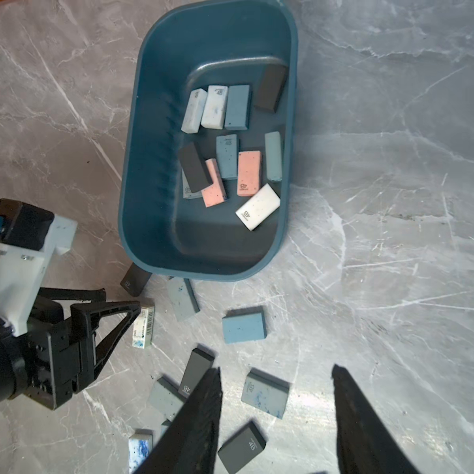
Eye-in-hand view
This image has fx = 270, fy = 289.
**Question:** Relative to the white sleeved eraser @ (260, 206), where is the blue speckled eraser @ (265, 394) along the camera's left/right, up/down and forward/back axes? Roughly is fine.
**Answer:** right: 6 millimetres, down: 173 millimetres, back: 13 millimetres

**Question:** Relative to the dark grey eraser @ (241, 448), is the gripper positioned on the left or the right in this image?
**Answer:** right

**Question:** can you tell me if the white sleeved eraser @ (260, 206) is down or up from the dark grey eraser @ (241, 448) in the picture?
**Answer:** up

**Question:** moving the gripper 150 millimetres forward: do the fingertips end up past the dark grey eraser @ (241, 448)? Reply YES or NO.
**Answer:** YES

